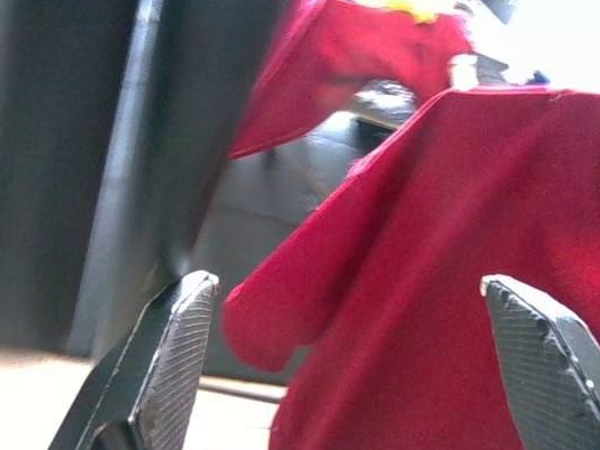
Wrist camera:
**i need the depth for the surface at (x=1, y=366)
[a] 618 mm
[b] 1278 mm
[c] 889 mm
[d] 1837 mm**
c

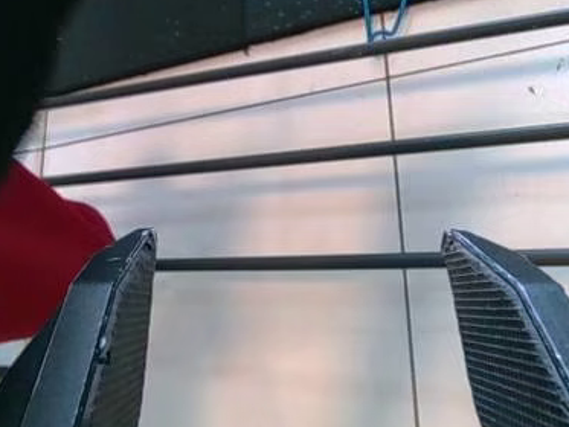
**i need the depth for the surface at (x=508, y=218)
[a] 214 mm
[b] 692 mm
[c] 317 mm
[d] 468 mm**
b

